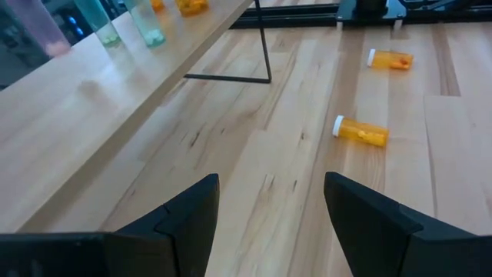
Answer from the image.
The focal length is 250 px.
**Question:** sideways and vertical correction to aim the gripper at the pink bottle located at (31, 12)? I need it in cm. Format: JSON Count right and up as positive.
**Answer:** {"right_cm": -20.3, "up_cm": 8.7}

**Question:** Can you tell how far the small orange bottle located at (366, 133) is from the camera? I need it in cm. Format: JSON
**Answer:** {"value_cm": 30.1}

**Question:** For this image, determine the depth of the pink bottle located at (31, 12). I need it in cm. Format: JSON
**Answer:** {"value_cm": 21.9}

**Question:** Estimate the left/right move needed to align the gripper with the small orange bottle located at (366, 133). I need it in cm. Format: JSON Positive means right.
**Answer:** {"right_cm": 13.2}

